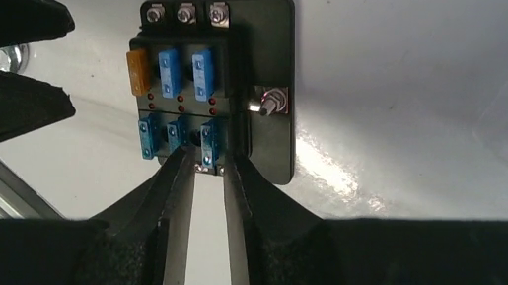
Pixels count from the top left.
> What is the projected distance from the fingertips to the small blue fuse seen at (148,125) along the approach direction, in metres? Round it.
0.02 metres
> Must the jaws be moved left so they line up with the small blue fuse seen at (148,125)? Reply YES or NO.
YES
